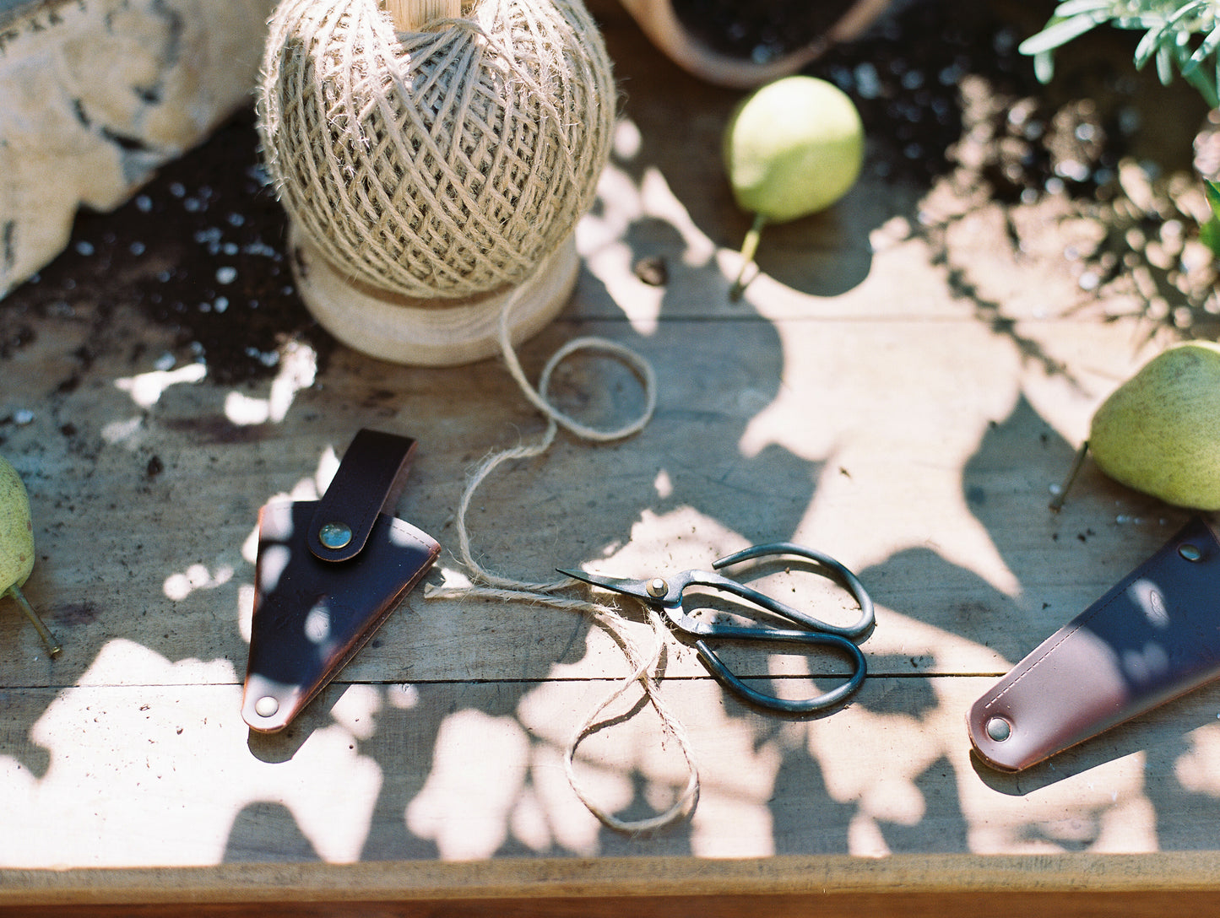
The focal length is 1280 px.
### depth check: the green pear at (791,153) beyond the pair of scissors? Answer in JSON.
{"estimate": true}

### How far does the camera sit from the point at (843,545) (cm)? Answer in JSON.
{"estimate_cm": 45.1}

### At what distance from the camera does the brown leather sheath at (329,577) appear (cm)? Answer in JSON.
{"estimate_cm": 42.2}

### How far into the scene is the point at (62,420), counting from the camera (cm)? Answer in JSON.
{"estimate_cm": 45.9}

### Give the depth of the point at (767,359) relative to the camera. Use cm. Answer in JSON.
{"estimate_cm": 49.5}

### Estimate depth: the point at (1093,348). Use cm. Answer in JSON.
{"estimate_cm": 50.4}

